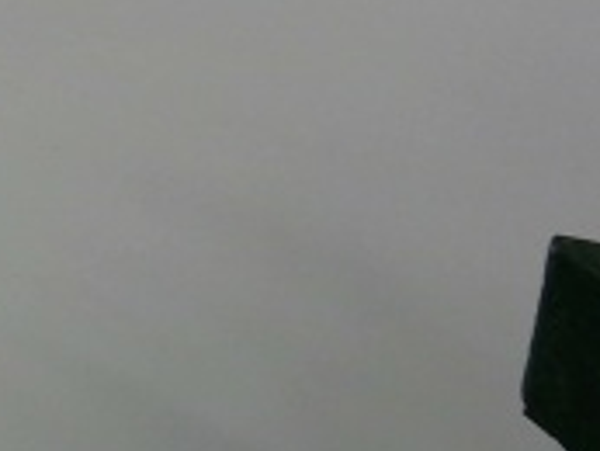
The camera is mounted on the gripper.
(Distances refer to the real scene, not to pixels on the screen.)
Q1. Distance between point (x=355, y=189) and point (x=32, y=5) please
Reply in plain English.
A1. Somewhere around 6.1 in.

Q2. What is the depth value of point (x=46, y=369)? Reply in plain English.
A2. 7.3 in from the camera.

Q3. Given point (x=140, y=78) and point (x=431, y=303), return the one farther from the camera. Reply in plain English.
A3. Point (x=140, y=78), by depth.

Q4. From where the camera is, is point (x=32, y=5) the more distant one compared to point (x=74, y=275)?
A4. yes

